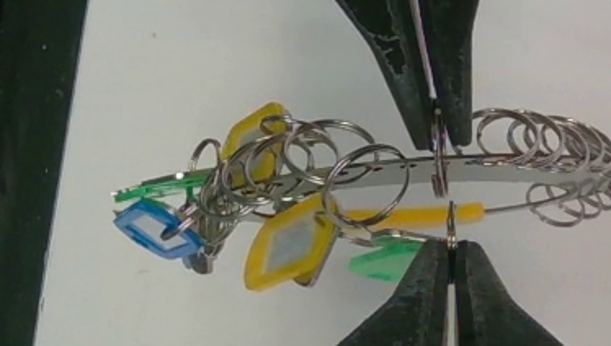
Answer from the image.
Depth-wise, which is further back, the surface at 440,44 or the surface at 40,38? The surface at 40,38 is further away.
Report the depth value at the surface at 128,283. About 0.353 m from the camera.
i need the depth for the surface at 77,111 0.360 m, roughly.
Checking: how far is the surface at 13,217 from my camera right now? Roughly 0.348 m.
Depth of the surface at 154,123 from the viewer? The surface at 154,123 sits about 0.372 m away.
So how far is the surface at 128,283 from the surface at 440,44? I get 0.256 m.
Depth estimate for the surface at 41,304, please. Approximately 0.338 m.
